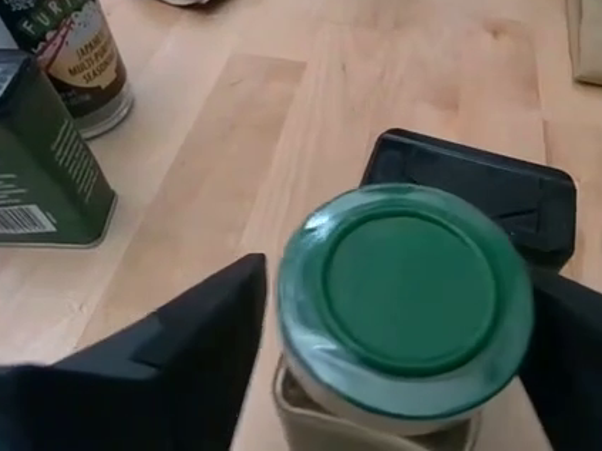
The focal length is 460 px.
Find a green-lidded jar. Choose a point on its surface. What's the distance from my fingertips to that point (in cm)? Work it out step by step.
Where the fingertips would meet: pixel (375, 279), depth ≈ 11.0 cm
Green-lidded jar: pixel (406, 315), depth ≈ 7.5 cm
Forward = object depth − fingertip depth = 7.5 − 11.0 = -3.5 cm
Right of the fingertips ≈ 0.2 cm
Down from the fingertips ≈ 0.0 cm
Total distance = √(forward² + right² + down²) = √((-3.5)² + 0.2² + 0.0²) = 3.5 cm
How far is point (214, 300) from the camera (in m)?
0.078
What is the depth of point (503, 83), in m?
0.278
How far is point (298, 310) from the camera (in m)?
0.075
